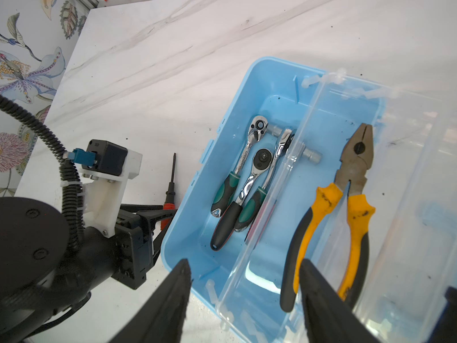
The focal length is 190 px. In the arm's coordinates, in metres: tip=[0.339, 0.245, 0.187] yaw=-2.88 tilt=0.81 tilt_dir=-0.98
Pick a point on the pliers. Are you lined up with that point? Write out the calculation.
Pliers: at (357, 154)
Where the gripper would land if lowered vertically: (283, 240)
Error right in the image ~ 0.080 m
Error up in the image ~ 0.073 m
Image right, in the arm's axes = (cos(yaw), sin(yaw)) = (cos(-2.88), sin(-2.88)) = (-0.966, -0.259)
Image up, in the arm's axes = (-sin(yaw), cos(yaw)) = (0.259, -0.966)
Move = error right * image right + error up * image up = 0.080 * (-0.966, -0.259) + 0.073 * (0.259, -0.966) = (-0.058, -0.091) m
Goal = tip + move = (0.339, 0.245) + (-0.058, -0.091) = (0.281, 0.154) m
Length of the move = sqrt((-0.058)**2 + (-0.091)**2) = 0.108 m
Lined up (within 0.02 m)? 0.108 >= 0.02, so no
